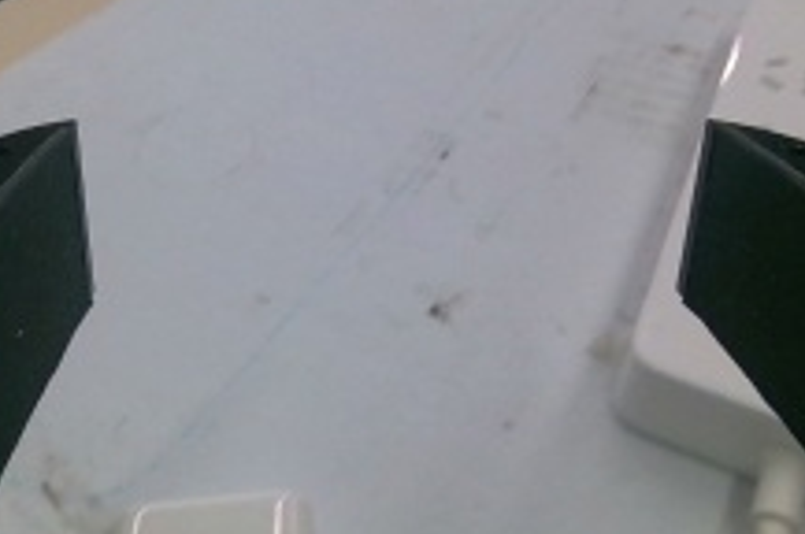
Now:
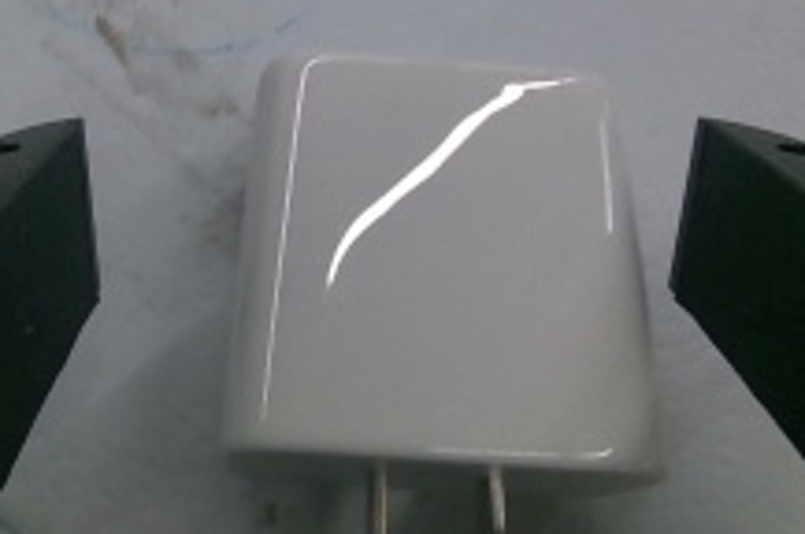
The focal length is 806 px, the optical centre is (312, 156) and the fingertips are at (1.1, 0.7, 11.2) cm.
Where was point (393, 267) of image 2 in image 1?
out of view
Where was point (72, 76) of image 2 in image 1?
[27, 527]
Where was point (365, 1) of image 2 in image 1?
[202, 441]
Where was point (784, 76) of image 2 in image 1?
[454, 442]
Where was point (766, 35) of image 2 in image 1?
[444, 415]
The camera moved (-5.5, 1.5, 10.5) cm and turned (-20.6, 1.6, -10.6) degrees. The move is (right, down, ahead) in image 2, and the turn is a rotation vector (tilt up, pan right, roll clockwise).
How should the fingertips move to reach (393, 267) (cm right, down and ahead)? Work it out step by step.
Same point in image 1: out of view, so can't triangulate
Estimated depth: about 8.4 cm
Right of the camera = (x - centre x) * depth / focal length = (393 - 312) * 8.4 / 806 = 0.8 cm
Down from the camera = (y - centre y) * depth / focal length = (267 - 156) * 8.4 / 806 = 1.2 cm
From the fingertips = (right, down, depth) - fingertips = (0.8, 1.2, 8.4) - (1.1, 0.7, 11.2) = (-0.3, 0.5, -2.8) cm
Between the fingers? maybe
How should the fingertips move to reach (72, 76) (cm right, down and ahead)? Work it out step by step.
Same point in image 1: (27, 527)
Lens distortion: small
Corrected for the turn = (27, 527) rotated by (20.6, -1.6, 10.6) degrees = (-8, 163)
Shift in y = 163 - 76 = 87 px
Pixels from centre = 163 - 156 = 7 px
Depth = (focal length * move down - pixels from centre * move ahead) / shift = (806 * 1.5 - 7 * 10.5) / 87 = (1209 - 73.5) / 87 = 1135.5 / 87 = 13.1 cm
Right of the camera = (x - centre x) * depth / focal length = (72 - 312) * 13.1 / 806 = -3.9 cm
Down from the camera = (y - centre y) * depth / focal length = (76 - 156) * 13.1 / 806 = -1.3 cm
From the fingertips = (right, down, depth) - fingertips = (-3.9, -1.3, 13.1) - (1.1, 0.7, 11.2) = (-5.0, -2.0, 1.9) cm
Between the fingers? no
